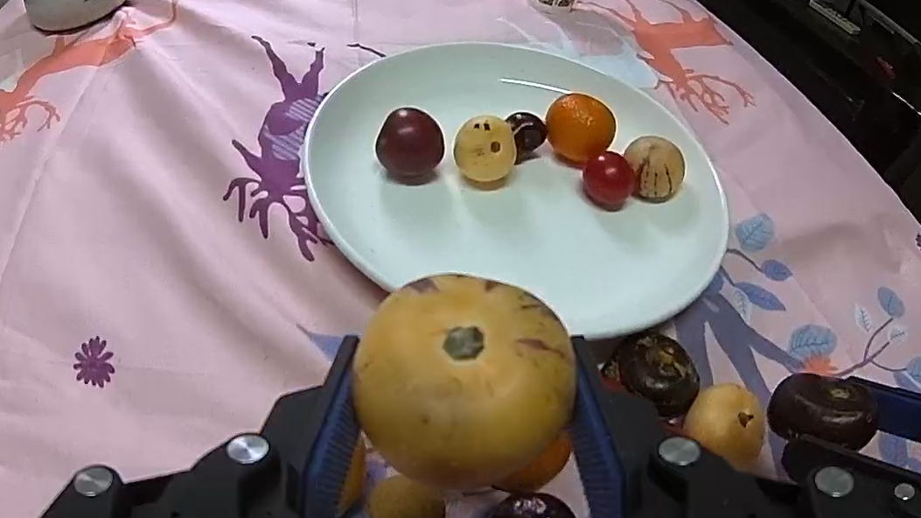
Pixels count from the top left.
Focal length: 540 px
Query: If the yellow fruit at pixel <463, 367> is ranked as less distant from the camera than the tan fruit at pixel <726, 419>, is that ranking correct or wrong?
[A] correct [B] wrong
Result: [A]
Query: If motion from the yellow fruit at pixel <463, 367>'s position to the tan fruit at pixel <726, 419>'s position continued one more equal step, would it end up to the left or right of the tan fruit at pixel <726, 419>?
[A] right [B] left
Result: [A]
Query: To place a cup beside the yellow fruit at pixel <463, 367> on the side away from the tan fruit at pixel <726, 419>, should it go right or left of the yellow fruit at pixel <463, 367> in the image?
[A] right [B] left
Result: [B]
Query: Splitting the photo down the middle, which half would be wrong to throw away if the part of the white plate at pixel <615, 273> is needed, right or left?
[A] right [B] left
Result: [A]
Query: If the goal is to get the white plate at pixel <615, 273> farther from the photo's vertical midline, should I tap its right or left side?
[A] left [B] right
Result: [A]
